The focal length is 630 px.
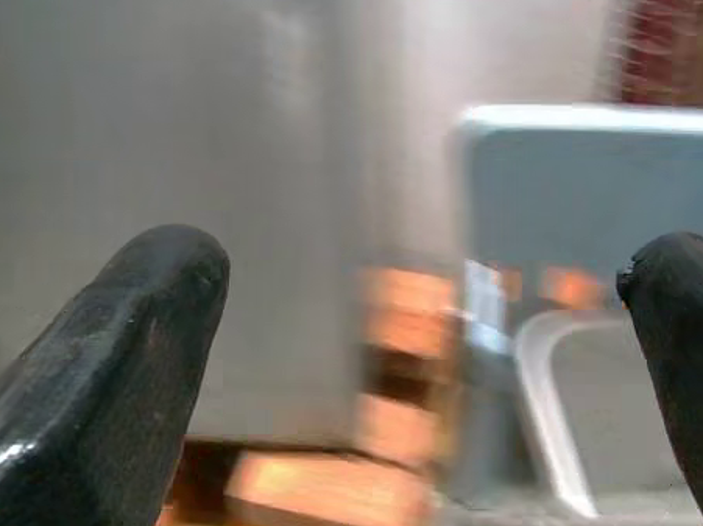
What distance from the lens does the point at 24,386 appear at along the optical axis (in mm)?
63

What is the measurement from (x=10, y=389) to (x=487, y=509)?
98.6 centimetres

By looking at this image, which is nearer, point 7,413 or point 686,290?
point 7,413

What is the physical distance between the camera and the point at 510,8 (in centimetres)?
83.5

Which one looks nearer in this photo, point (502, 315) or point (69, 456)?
point (69, 456)

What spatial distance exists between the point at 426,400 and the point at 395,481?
5.78 inches

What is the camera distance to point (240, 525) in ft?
2.696

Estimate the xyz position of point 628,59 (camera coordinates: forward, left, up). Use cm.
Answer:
(82.2, -37.4, 27.4)

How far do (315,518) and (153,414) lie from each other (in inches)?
29.59

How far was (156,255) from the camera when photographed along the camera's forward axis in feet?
0.283

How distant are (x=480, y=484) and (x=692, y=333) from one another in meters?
0.910

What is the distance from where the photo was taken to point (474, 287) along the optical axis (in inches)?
28.01

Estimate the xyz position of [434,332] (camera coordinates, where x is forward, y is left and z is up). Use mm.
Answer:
(964, -126, -104)

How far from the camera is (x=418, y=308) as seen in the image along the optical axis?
39.01 inches

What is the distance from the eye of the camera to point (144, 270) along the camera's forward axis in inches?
3.22

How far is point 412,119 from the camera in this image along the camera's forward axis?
0.958 meters

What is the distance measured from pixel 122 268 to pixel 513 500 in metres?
0.989

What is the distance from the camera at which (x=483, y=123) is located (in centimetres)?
54.5

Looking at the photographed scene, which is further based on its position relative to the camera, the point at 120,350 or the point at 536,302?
the point at 536,302

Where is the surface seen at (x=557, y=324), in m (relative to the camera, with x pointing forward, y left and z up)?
(0.670, -0.220, -0.065)

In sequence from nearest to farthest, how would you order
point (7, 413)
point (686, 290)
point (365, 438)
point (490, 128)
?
point (7, 413) < point (686, 290) < point (490, 128) < point (365, 438)

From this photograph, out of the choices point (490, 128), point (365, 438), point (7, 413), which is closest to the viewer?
point (7, 413)
